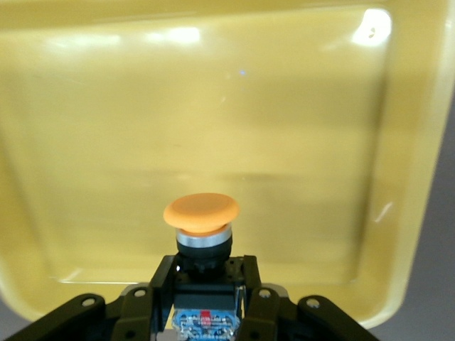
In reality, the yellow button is 4 centimetres wide.
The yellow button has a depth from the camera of 14 centimetres.
